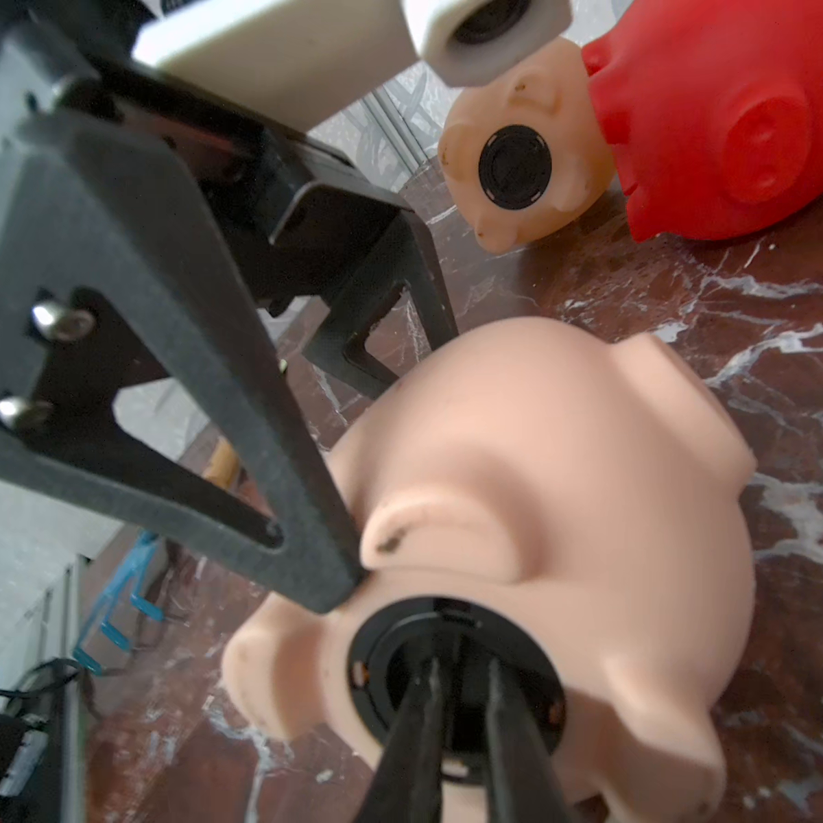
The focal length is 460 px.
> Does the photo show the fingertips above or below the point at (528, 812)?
above
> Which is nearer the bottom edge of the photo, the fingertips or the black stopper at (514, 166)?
the fingertips
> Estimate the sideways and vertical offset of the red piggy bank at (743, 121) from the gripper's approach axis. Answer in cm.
9.7 centimetres to the right / 10.1 centimetres up
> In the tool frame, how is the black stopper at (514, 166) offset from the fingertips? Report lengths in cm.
3.0 centimetres to the right / 8.9 centimetres up / 25.2 centimetres forward
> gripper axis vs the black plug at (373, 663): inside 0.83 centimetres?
no
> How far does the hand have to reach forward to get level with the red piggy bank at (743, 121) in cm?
12.3 centimetres
